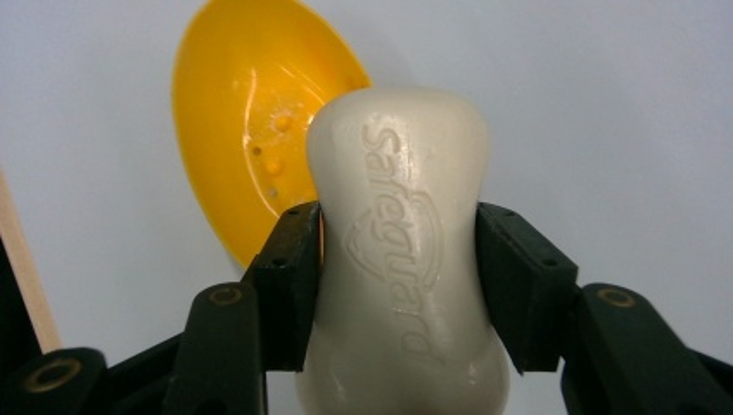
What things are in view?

bar of soap, yellow dish, black gripper fingers, white surface

Give me the depth of the glossy orange-yellow plastic bowl at (246,111). Use inches.

6.5 inches

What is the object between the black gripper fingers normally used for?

It is used for washing the hands and body.

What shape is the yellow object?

It is oval with a hollow inside.

Tell me the distance between the camera and the surface at (279,80). Use inches.

6.5 inches

